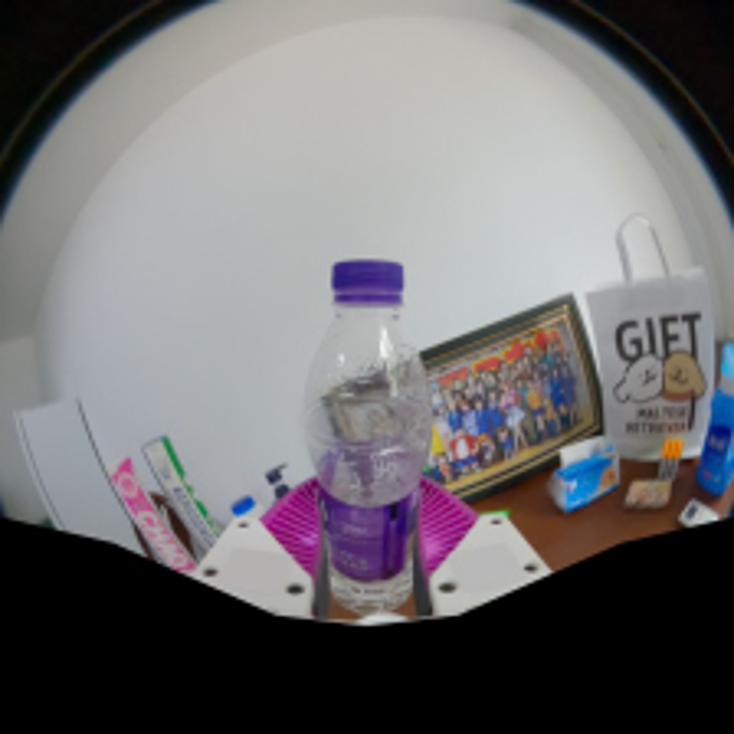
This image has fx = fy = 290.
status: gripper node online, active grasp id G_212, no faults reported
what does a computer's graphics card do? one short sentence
it renders the images that get shown on the screen.
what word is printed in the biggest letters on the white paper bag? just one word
gift
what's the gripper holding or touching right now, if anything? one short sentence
it's holding a clear plastic bottle.
Estimate depth: the point at (483, 417). Use a full sentence.
Along the camera's viewing axis, the point at (483, 417) is 551 mm out.
Are the camera and the brown desk at (542, 532) less than 190 mm apart?
no
Checking: how far is the point at (417, 221) from my camera right now? Use a full sentence.
In camera coordinates, the point at (417, 221) has a depth of 580 mm.
Who's closer to the camera, the point at (172, 411) or the pink packet at (149, 519)? Use a full sentence.
Of the pink packet at (149, 519) and the point at (172, 411), the one nearer the lens is the pink packet at (149, 519).
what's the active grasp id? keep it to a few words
it's G_212
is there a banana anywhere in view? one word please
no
